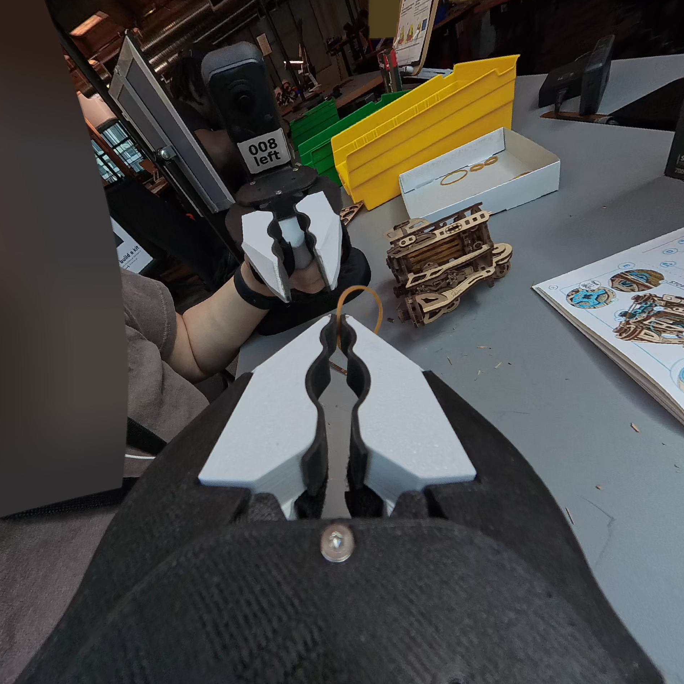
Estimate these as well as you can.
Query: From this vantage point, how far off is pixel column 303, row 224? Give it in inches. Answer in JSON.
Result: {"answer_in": 8.9}
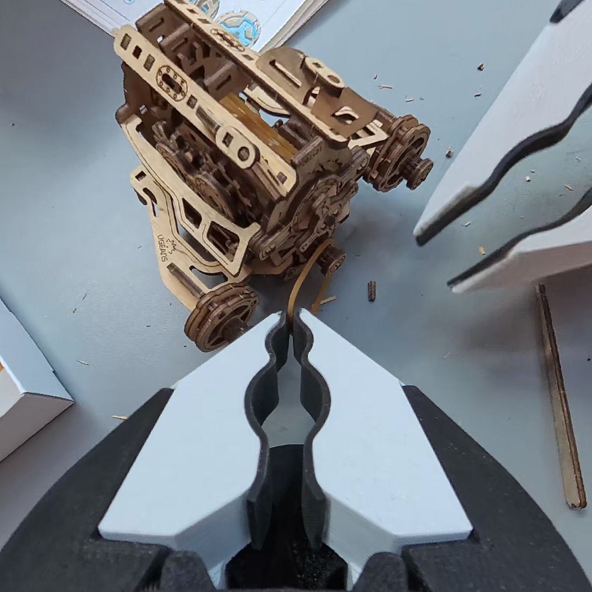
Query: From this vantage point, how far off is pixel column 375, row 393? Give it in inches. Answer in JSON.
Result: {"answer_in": 3.6}
